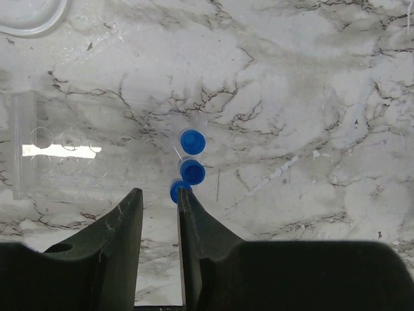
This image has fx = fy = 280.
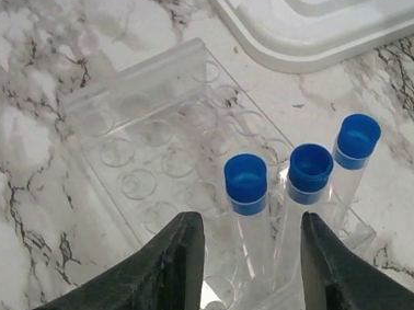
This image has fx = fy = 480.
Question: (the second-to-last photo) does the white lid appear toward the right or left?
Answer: left

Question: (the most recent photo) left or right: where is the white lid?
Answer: right

